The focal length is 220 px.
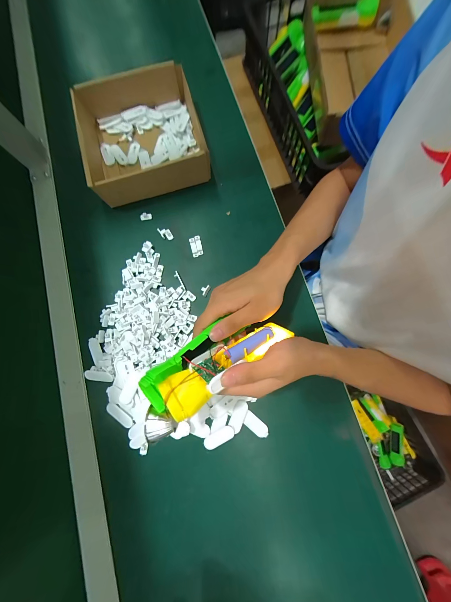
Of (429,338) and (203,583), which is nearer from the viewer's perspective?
(429,338)

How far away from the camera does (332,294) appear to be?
37.1cm

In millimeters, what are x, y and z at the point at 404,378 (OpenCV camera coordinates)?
(222, 96, 276)

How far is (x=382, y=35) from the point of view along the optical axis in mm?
641

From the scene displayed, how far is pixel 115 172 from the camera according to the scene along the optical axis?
446 millimetres

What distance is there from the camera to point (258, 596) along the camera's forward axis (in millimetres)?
306

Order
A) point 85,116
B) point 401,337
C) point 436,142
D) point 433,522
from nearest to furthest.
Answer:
point 436,142 → point 401,337 → point 85,116 → point 433,522

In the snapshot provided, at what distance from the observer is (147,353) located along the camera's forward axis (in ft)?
1.163

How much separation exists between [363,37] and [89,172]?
857 mm

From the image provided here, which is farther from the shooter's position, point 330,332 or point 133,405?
point 330,332

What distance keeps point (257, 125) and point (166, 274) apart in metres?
0.691

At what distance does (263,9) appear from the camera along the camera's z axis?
767 mm

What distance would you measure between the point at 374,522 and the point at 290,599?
0.508ft

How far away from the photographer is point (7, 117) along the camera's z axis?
366 millimetres

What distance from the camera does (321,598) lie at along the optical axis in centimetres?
30.7

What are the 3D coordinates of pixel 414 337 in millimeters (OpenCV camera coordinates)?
(222, 42, 262)

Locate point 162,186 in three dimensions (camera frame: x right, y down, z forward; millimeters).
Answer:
(-113, -206, 403)

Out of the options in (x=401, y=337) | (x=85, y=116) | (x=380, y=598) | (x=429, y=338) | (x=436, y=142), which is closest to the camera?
(x=436, y=142)

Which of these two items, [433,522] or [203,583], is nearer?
[203,583]

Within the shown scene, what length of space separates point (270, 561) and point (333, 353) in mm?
321

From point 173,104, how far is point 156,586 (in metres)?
0.795

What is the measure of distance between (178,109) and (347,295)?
1.584 ft

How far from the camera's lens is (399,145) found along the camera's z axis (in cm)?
22.9
